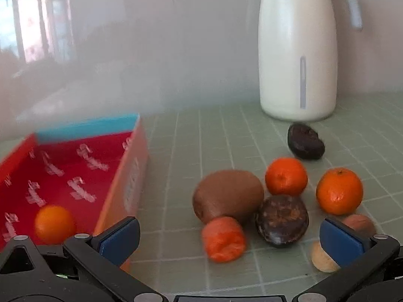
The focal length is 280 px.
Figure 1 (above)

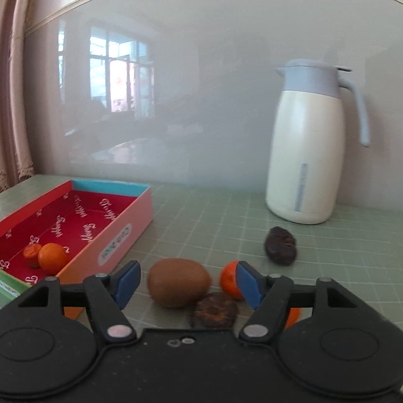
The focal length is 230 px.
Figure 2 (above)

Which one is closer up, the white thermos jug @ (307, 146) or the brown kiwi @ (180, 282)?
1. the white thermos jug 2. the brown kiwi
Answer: 2
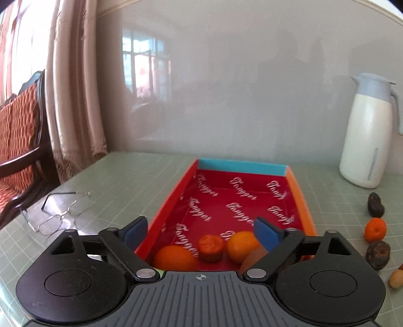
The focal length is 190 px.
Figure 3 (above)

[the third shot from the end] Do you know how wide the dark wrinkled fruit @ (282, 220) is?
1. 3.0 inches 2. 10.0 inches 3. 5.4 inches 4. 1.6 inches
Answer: 4
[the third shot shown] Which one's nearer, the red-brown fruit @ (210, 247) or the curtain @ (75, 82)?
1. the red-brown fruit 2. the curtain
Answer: 1
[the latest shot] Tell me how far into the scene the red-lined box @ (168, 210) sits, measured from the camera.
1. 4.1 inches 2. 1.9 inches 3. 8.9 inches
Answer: 3
